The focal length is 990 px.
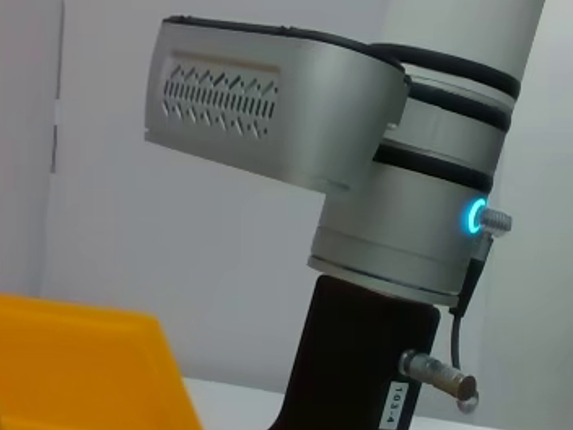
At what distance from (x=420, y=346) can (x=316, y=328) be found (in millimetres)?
36

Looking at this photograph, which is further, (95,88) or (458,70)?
(95,88)

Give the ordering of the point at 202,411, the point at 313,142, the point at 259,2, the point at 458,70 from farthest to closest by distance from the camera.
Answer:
the point at 259,2 → the point at 202,411 → the point at 458,70 → the point at 313,142

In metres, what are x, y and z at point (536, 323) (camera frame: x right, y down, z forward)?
(0.646, 0.281, 2.551)

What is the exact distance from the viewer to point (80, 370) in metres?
0.475

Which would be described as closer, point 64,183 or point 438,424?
point 438,424

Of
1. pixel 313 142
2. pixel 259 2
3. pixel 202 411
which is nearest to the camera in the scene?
pixel 313 142

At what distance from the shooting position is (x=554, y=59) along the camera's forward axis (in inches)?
99.15

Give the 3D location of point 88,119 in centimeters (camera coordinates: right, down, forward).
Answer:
(-17.5, -8.4, 88.6)

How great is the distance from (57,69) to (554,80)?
1.867 meters

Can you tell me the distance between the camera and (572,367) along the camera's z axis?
2.536 metres

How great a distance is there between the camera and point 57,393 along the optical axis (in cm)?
47.9

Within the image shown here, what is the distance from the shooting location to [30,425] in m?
0.481

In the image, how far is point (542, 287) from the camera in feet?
8.350

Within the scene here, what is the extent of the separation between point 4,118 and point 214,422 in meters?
0.298

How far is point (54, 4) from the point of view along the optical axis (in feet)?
2.867

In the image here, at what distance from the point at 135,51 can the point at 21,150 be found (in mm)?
132

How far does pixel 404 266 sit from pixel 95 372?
0.675 feet

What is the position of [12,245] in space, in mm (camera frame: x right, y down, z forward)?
(-229, 25, 837)

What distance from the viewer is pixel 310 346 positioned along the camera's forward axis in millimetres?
340

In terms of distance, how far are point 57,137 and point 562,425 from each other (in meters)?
1.990

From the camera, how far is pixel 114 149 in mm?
881

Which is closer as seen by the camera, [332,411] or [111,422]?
[332,411]
